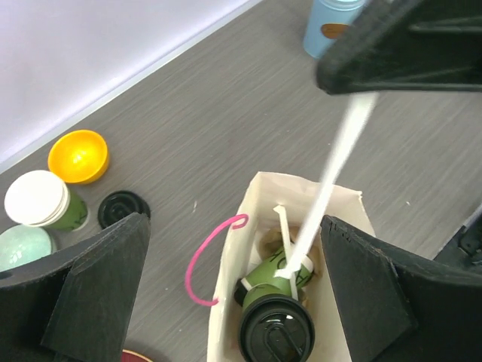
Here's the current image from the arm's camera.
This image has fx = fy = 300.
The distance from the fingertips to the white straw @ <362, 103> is 0.082 m.
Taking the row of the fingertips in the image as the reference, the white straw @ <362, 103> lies above it.
